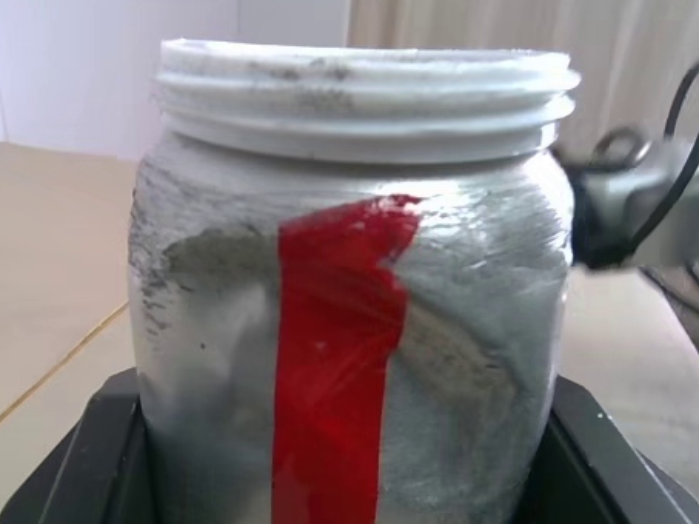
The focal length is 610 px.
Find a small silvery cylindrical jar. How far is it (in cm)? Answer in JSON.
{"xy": [351, 216], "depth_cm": 5.6}
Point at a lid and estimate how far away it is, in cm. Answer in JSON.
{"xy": [362, 105], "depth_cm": 5.4}
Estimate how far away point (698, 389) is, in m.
0.307
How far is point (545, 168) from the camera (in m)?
0.063
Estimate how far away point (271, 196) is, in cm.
5.7
